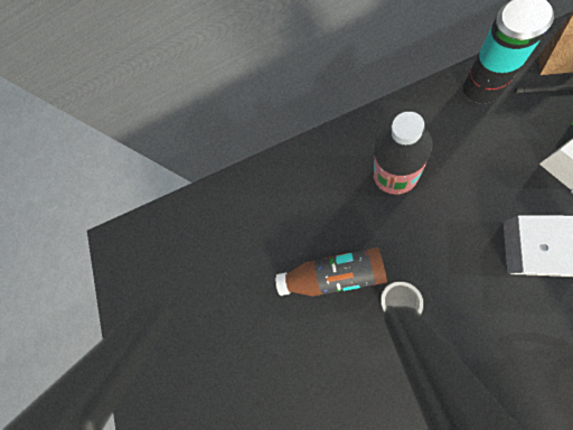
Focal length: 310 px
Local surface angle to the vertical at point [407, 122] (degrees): 90
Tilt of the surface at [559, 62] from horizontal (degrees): 72
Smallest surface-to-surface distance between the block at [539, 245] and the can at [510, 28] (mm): 174
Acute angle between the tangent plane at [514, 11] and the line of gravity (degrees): 90
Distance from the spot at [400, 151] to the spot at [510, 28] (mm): 176
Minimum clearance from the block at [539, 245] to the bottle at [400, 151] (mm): 121
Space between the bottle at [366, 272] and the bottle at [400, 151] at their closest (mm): 81
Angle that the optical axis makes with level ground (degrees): 71
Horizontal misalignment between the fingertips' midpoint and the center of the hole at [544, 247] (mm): 230
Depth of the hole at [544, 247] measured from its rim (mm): 4
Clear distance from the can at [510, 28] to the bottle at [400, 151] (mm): 123
